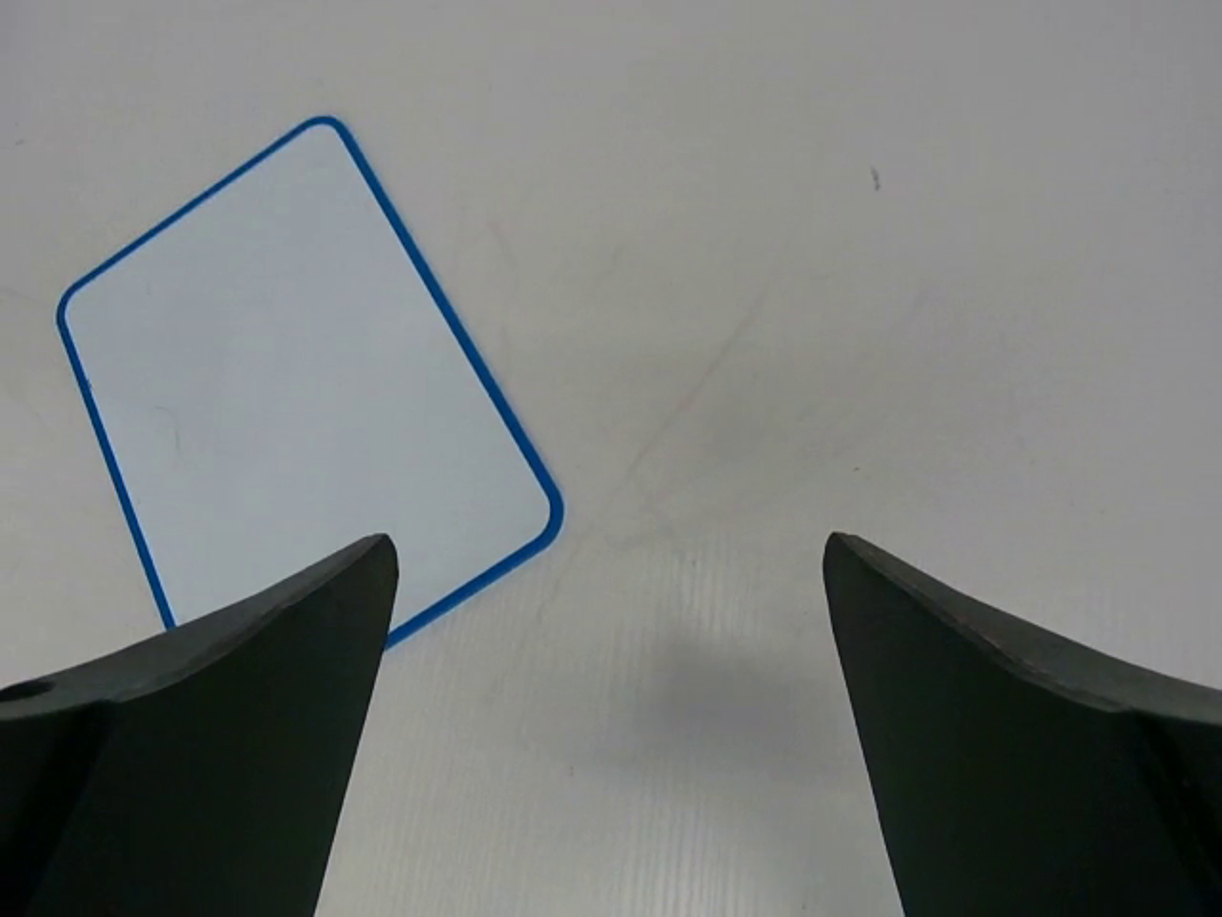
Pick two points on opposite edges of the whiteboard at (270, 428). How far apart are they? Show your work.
Actual span: about 21.2 cm
Endpoints: (127, 513), (458, 319)
Span in pixels = sqrt((458 - 127)^2 + (513 - 319)^2) = 384 px
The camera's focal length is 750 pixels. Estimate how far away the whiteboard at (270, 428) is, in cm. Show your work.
Depth = focal length * actual span / span in pixels = 750 * 21.2 / 384 = 41.4 cm
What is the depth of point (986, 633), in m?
0.096
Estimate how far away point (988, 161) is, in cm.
34.9
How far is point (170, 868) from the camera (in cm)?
7.8
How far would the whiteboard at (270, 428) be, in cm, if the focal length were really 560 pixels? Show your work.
Depth = focal length * actual span / span in pixels = 560 * 21.2 / 384 = 30.9 cm
